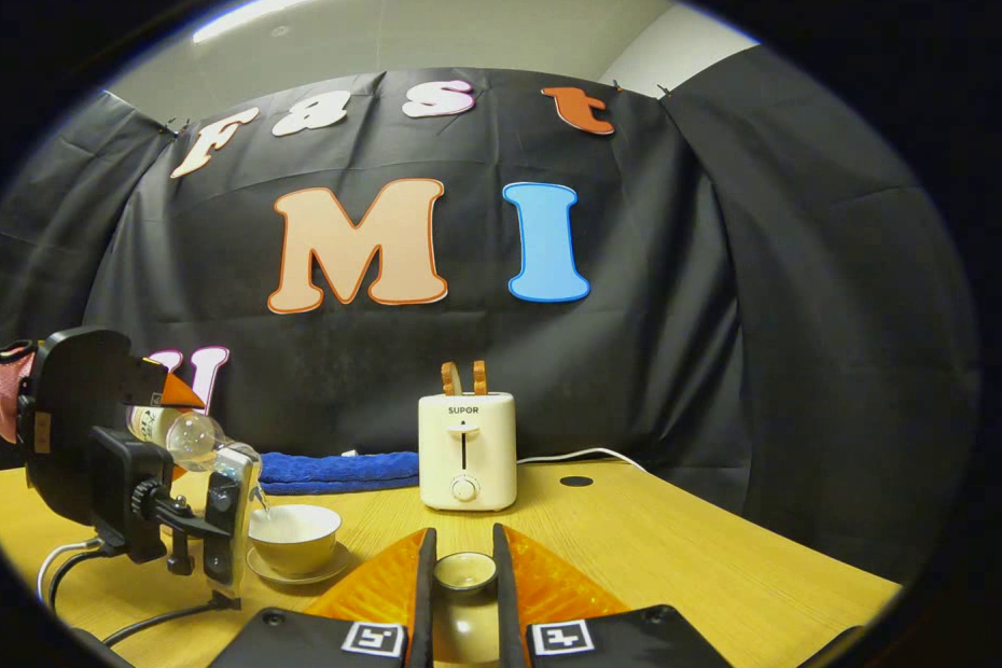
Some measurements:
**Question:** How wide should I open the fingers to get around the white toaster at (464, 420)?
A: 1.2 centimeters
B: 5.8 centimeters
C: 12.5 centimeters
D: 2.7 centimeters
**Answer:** C

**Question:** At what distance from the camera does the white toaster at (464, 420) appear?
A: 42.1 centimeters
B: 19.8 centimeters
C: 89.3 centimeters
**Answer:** A

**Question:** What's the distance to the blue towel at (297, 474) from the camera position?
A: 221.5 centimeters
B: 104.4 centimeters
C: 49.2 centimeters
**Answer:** C

